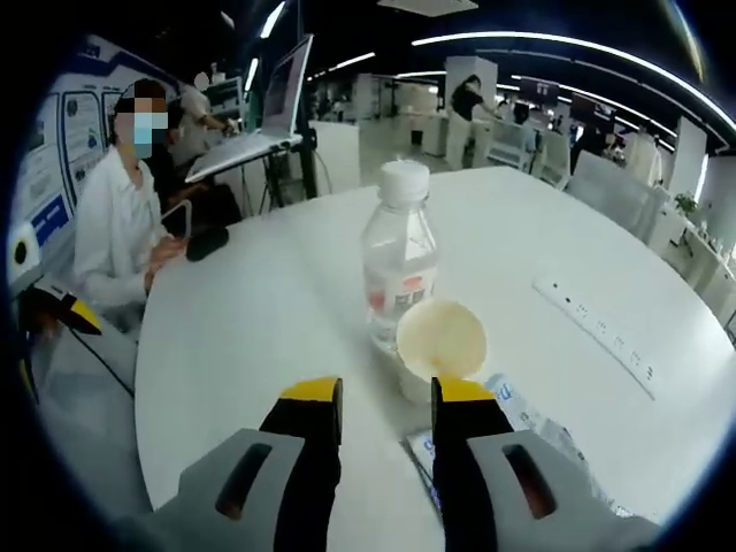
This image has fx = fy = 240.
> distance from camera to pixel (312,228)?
436 millimeters
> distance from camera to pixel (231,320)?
265 millimeters
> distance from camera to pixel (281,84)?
452 millimeters
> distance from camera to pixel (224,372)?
208 millimeters
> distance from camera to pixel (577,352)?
217 millimeters
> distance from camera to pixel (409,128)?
4140 millimeters
